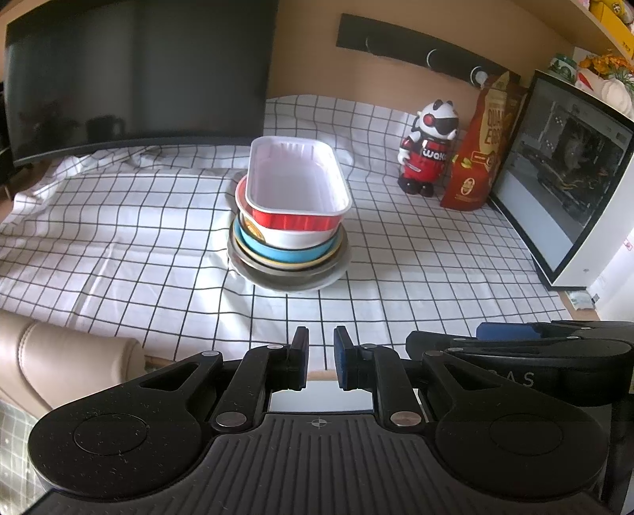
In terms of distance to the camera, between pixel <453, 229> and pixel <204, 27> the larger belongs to pixel <453, 229>.
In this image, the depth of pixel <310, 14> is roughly 47.5 cm.
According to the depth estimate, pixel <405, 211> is 62.4 cm from the camera.
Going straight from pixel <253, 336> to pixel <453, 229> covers 48.9 cm.
